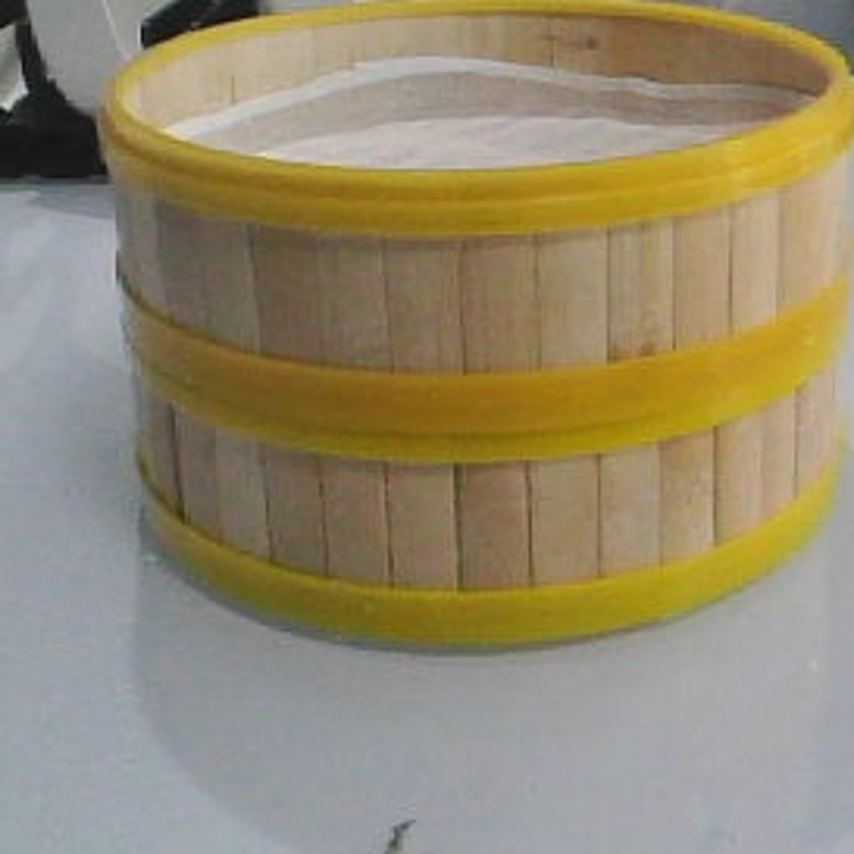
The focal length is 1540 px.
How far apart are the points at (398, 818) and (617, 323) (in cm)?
12.6
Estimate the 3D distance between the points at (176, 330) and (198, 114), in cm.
12.2
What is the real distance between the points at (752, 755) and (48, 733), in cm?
17.1
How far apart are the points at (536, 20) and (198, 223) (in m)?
0.21
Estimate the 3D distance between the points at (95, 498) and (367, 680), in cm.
13.7
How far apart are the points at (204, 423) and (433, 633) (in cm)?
8.1
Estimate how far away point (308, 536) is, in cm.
39.8
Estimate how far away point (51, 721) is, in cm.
38.0
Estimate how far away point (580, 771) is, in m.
0.36
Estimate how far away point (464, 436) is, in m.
0.38
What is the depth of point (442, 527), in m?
0.39
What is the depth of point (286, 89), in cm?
52.9
